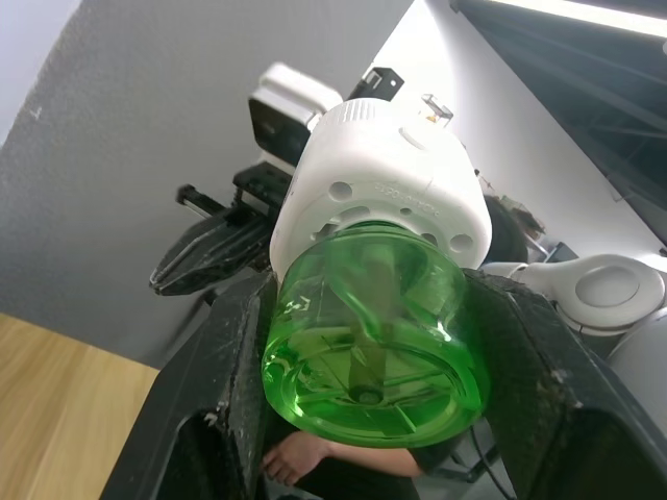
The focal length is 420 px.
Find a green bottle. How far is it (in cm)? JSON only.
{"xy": [365, 349], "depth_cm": 7.4}
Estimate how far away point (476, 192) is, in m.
0.108
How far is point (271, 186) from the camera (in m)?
0.218
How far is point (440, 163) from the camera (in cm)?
10.6
